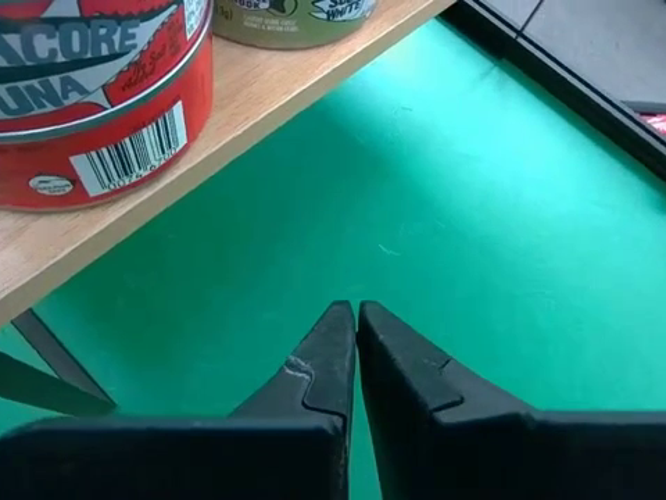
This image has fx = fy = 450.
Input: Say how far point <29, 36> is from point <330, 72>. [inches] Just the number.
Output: 4.0
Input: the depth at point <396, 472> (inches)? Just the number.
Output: 3.1
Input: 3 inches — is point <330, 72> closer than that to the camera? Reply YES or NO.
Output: NO
